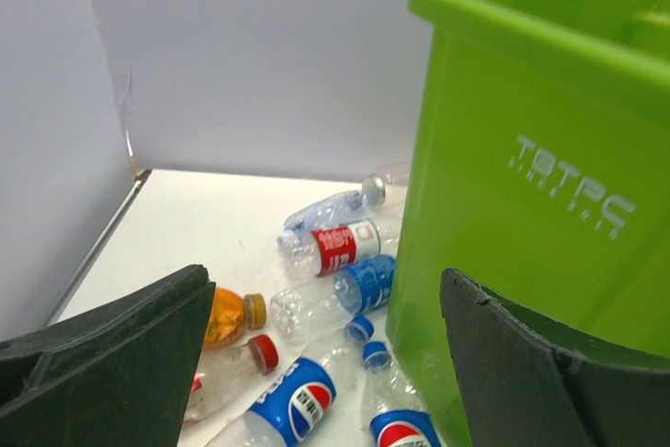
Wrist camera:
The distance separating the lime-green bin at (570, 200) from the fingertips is 14.4 cm.
